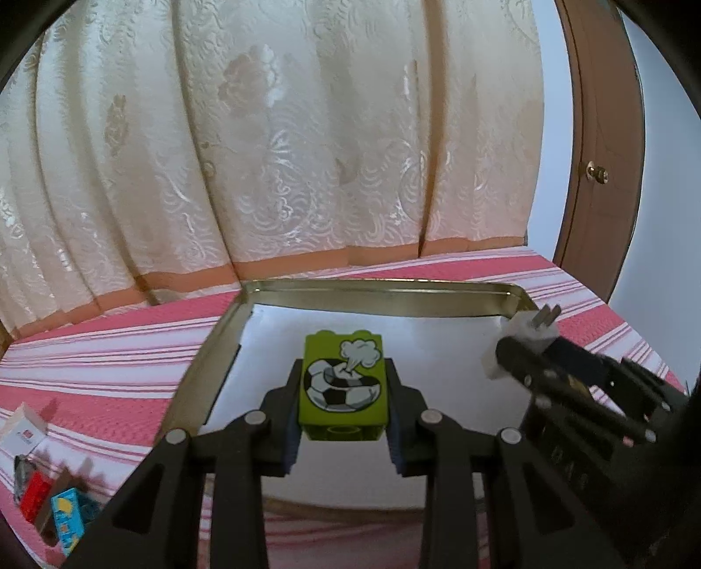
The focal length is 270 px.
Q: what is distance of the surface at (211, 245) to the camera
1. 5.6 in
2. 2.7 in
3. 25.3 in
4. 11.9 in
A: 4
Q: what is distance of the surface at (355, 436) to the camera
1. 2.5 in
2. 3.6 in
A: 2
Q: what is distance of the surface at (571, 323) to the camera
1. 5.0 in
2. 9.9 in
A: 2
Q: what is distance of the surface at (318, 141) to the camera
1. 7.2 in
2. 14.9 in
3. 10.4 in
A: 3
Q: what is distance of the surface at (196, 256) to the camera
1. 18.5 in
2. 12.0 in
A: 2
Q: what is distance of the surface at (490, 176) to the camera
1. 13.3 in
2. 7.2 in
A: 1
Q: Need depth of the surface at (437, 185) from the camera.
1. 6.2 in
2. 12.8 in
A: 2
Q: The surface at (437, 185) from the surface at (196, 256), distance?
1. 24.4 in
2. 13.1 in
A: 2
